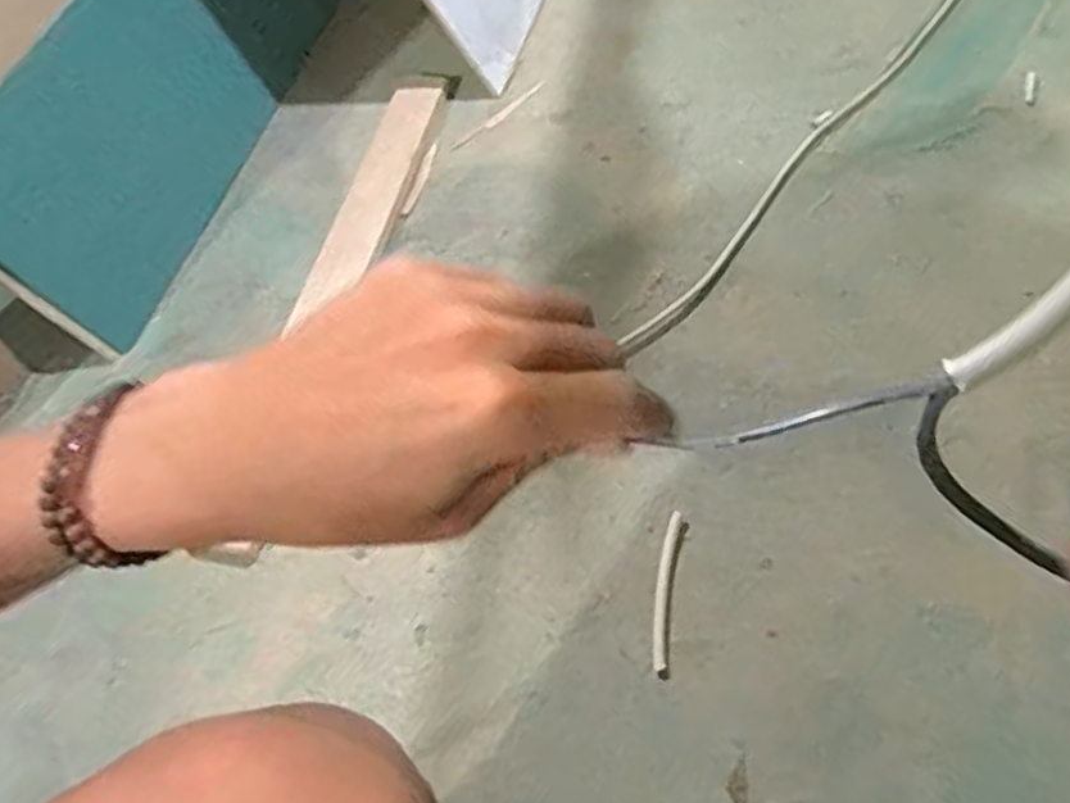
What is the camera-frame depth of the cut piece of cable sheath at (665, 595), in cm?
66.8
